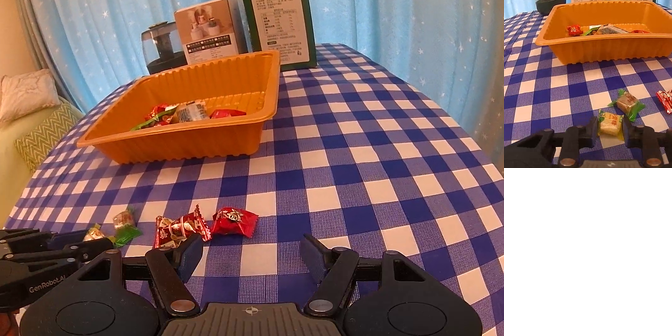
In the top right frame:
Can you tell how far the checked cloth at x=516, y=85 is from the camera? about 9.3 in
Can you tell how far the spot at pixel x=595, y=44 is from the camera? about 8.7 in
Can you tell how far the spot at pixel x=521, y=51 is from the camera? about 12.5 in
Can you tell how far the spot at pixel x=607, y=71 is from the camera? about 9.5 in
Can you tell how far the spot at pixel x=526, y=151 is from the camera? about 2.6 in
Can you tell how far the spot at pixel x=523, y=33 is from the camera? about 15.7 in
